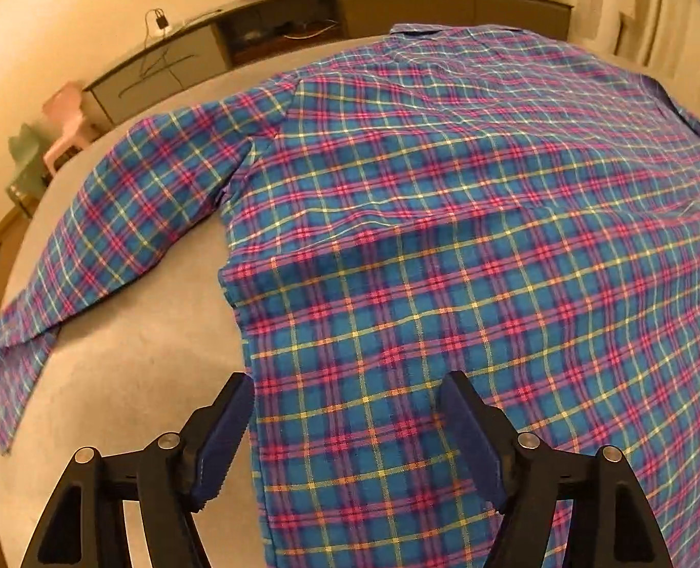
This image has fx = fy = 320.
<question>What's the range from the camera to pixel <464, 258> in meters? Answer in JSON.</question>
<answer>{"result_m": 0.139}</answer>
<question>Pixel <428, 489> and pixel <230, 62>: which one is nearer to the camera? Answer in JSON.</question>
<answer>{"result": "pixel <428, 489>"}</answer>
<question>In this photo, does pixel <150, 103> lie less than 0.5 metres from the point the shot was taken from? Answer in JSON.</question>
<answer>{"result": false}</answer>
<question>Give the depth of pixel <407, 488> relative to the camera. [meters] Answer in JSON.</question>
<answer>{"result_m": 0.101}</answer>
